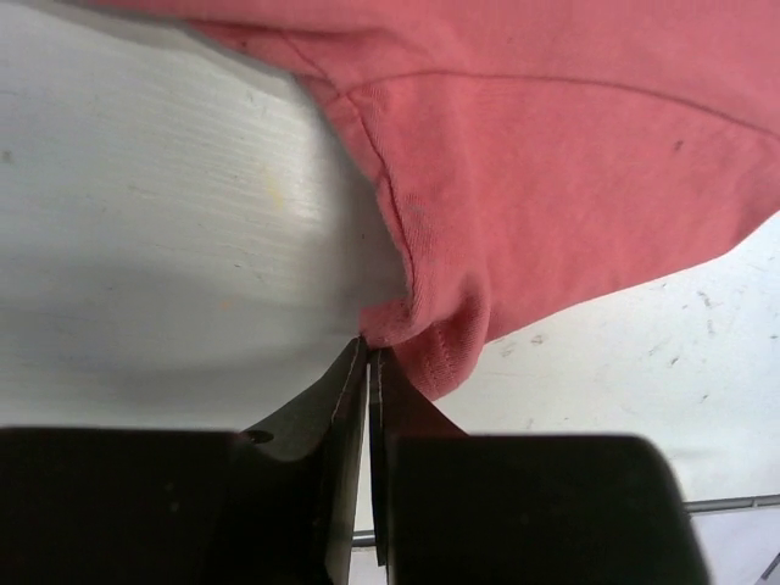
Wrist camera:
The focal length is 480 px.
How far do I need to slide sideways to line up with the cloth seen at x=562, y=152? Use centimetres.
6.8 cm to the right or so.
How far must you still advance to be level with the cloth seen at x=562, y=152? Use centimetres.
6.7 cm more.
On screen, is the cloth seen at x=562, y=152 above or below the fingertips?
In the photo, the cloth seen at x=562, y=152 is above the fingertips.
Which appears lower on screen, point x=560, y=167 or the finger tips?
In the photo, the finger tips appear lower than point x=560, y=167.
